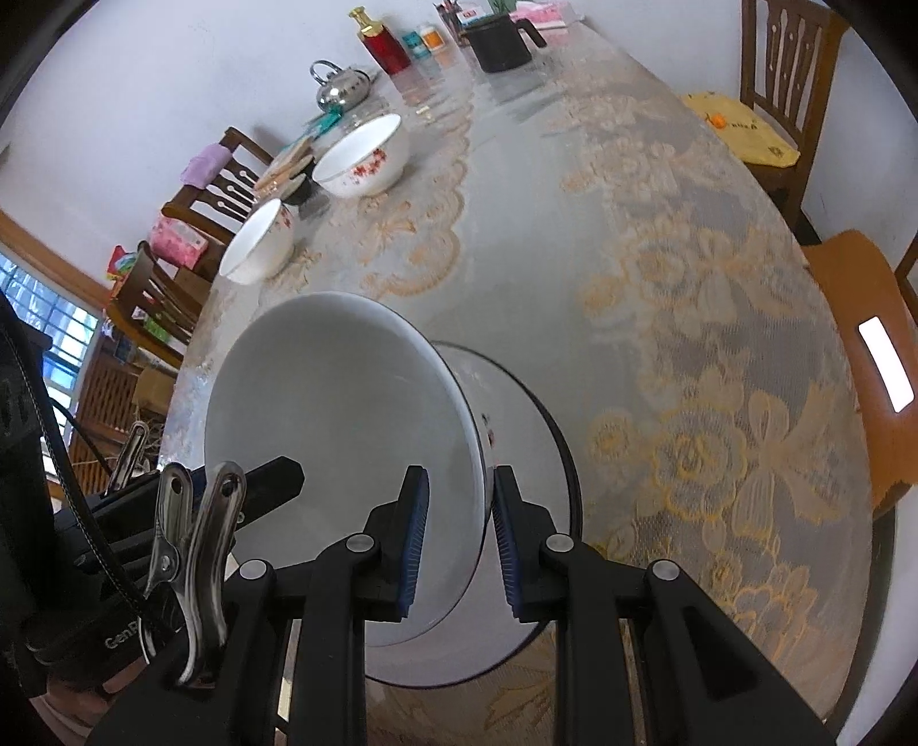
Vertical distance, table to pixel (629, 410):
0 inches.
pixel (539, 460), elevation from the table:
2 inches.
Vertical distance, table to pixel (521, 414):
2 inches.
